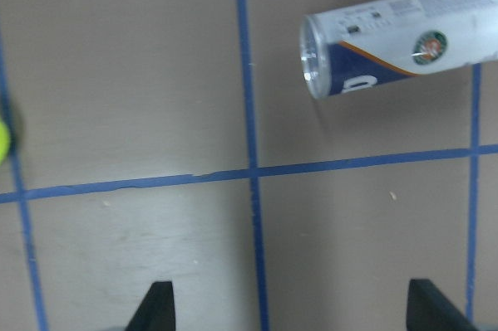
Prompt: To center the gripper on the can, go left or right?
A: right B: left
Response: A

Prompt: Forward distance along the gripper's axis, fingertips to the can?
A: 0.19 m B: 0.36 m C: 0.10 m D: 0.66 m
Response: A

